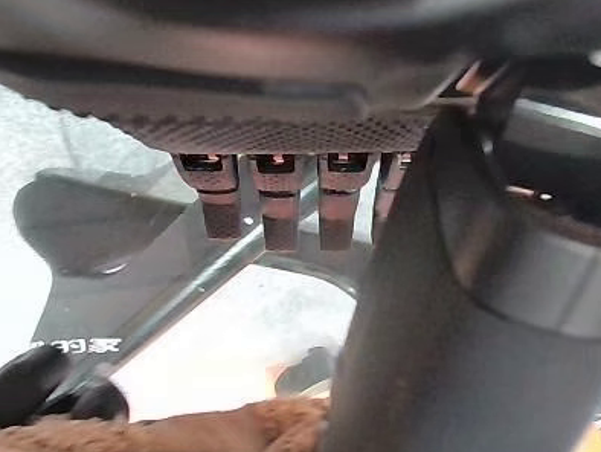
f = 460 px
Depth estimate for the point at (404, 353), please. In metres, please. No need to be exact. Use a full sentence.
The distance from the camera to the point at (404, 353) is 0.06 metres.
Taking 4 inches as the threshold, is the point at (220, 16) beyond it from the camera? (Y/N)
N
